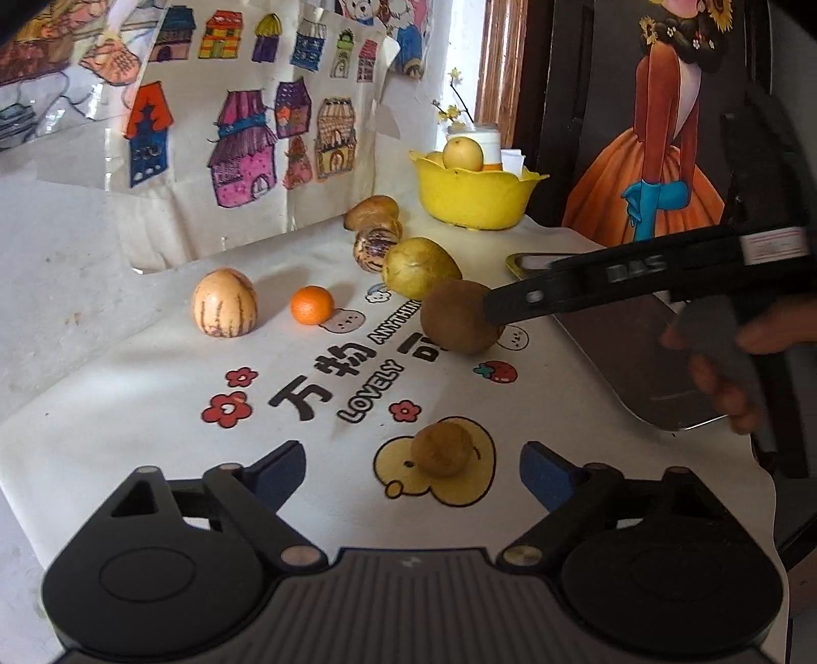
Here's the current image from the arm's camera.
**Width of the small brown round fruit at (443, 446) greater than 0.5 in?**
Yes

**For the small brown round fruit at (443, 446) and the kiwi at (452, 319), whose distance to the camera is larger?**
kiwi

